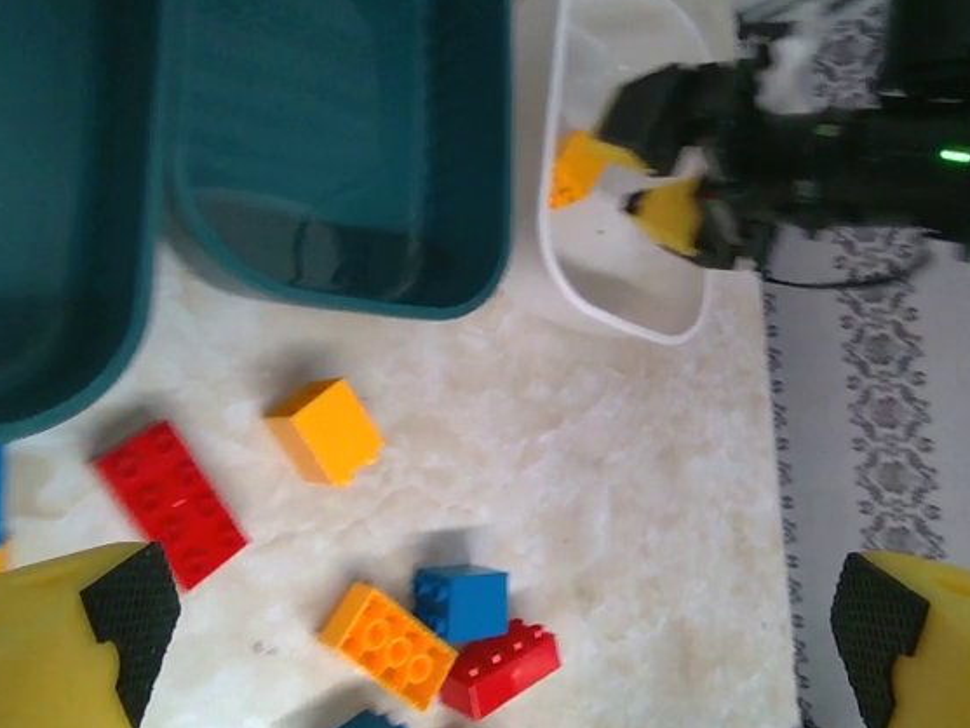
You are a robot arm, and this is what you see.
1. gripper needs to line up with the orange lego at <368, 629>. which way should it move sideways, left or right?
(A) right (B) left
(B)
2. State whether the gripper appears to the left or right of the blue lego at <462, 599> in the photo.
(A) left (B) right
(B)
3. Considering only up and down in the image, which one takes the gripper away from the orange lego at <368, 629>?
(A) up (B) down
(A)
